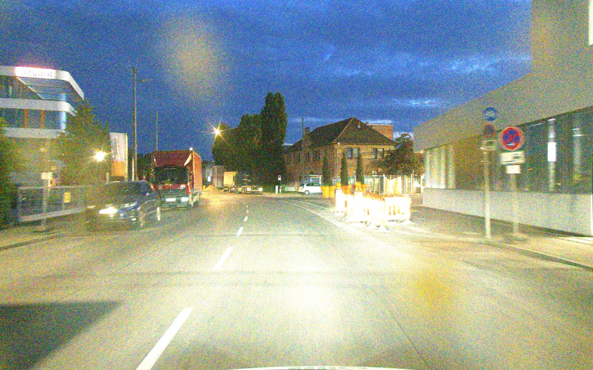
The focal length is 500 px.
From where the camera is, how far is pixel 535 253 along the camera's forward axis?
11.4m

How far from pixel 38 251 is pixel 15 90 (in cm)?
7298

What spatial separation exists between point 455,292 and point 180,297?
3.95 meters

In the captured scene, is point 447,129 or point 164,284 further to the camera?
point 447,129

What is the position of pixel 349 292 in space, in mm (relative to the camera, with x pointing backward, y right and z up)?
(-7179, 687, -1514)

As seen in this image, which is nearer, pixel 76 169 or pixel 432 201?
pixel 432 201

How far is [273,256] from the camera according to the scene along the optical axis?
1060 cm

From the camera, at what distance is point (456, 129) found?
2533cm

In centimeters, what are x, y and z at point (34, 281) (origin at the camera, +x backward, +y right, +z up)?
(-832, -445, -159)

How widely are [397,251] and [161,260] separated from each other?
17.3ft

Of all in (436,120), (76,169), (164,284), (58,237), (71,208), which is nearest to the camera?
(164,284)

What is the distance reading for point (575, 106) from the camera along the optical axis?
47.9ft

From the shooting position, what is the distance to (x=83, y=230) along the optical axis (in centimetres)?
1844

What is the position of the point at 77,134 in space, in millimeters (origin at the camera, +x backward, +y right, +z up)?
(-45040, -20247, 4054)

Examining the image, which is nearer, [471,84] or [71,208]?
[471,84]

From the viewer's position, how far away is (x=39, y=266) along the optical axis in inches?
395

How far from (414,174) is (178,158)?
1765 inches

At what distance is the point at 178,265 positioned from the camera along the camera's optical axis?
9.52 m

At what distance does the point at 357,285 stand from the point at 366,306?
121 centimetres

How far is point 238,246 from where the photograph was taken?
40.4 ft

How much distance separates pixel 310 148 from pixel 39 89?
42.0 meters

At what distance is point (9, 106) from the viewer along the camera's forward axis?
63.5 m

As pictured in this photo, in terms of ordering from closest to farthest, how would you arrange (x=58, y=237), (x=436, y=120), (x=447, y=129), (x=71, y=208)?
(x=58, y=237) → (x=71, y=208) → (x=447, y=129) → (x=436, y=120)
